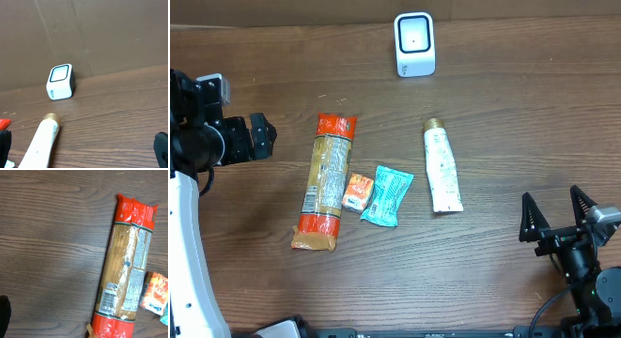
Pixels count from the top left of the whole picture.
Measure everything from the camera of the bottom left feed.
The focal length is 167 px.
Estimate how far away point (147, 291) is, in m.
0.33
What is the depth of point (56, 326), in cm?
33.1
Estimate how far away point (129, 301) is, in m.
0.32
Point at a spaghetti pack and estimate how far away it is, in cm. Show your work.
Pixel: (128, 266)
Opposite edges: (103, 264), (145, 273)
Size in the image = sqrt((145 - 103)^2 + (273 - 264)^2) = 43 px
Physical size ≈ 8.4 cm
Distance from the camera = focal length * physical size / size in the image = 167 * 8.4 / 43 = 32.6 cm
